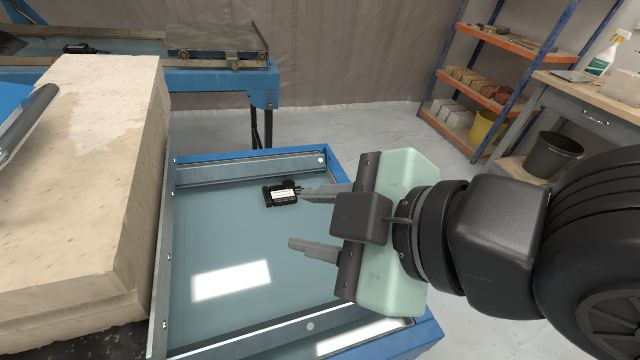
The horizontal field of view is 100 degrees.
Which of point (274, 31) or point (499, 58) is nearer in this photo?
point (274, 31)

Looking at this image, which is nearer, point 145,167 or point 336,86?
point 145,167

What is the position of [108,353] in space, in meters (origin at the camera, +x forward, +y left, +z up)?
(0.322, 0.253, -0.207)

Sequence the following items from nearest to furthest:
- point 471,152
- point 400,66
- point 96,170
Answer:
point 96,170
point 471,152
point 400,66

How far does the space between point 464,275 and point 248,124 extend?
8.231ft

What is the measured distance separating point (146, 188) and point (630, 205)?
0.500 m

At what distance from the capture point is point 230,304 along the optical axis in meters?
0.479

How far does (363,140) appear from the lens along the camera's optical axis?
2.523 metres

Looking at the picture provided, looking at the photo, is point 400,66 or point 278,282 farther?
point 400,66

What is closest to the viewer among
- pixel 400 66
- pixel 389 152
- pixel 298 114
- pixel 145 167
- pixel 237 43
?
pixel 389 152

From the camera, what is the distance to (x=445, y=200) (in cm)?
14.8

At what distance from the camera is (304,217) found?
65.1 centimetres

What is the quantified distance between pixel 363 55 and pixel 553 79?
1596 mm

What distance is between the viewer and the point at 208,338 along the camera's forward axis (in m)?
0.407

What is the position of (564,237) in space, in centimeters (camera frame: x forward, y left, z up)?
(10.5, -9.5, -2.2)

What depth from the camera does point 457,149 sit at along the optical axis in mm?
2622

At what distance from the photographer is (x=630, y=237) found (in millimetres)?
86

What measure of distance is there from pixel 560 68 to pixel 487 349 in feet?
7.107

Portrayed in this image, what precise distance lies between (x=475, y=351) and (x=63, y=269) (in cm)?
156.8

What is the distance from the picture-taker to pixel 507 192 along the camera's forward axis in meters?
0.147

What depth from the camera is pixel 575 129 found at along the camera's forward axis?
2071 millimetres

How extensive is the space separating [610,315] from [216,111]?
273.0 cm

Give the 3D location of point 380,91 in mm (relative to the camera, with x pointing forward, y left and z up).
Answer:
(3092, -694, 1015)
